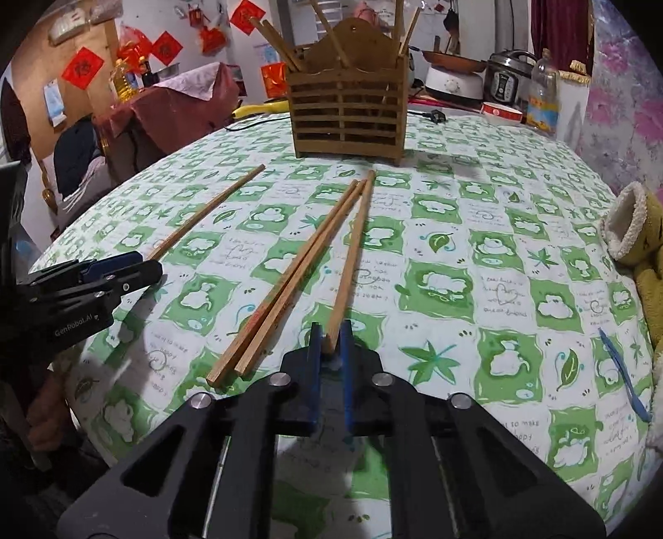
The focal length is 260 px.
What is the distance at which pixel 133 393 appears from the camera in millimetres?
96

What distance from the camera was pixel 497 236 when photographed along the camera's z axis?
17.4 cm

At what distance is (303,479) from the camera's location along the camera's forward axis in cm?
7.4

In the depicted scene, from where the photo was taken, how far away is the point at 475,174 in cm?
25.8

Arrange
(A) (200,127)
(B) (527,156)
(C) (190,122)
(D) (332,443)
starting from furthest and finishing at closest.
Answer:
(A) (200,127) > (C) (190,122) > (B) (527,156) > (D) (332,443)

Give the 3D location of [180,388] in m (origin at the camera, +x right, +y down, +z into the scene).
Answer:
(-0.078, 0.064, 0.104)

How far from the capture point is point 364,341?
0.404 ft

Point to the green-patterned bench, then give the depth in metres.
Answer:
(477, 257), 0.159 metres

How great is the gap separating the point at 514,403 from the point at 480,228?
0.14 m

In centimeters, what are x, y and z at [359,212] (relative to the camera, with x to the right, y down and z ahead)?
(2.2, -4.3, 20.4)

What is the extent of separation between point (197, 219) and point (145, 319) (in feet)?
0.39

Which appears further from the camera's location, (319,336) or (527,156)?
(527,156)

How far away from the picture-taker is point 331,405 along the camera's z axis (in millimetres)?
100

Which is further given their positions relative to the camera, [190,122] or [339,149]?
[190,122]

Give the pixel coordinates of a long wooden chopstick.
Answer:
(352, 257)

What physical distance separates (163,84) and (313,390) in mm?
1836

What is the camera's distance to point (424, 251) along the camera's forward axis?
0.17 m

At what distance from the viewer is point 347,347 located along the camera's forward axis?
98 mm

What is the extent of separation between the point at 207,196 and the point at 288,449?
26.2 centimetres
